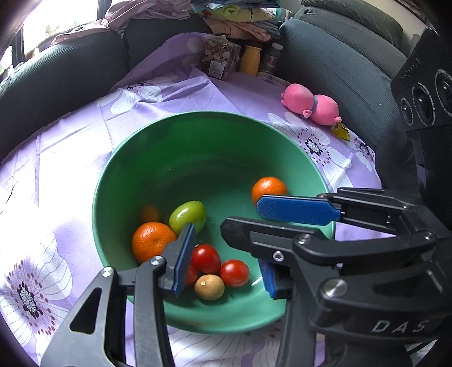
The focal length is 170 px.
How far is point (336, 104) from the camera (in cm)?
38.2
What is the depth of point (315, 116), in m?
0.407
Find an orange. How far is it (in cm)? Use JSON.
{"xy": [151, 237], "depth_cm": 13.2}
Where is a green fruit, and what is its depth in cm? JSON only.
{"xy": [192, 212], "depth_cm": 16.2}
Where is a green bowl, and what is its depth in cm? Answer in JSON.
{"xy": [209, 158], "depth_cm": 21.5}
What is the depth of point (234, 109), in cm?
32.3
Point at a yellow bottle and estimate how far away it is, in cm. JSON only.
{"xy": [250, 61], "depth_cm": 49.6}
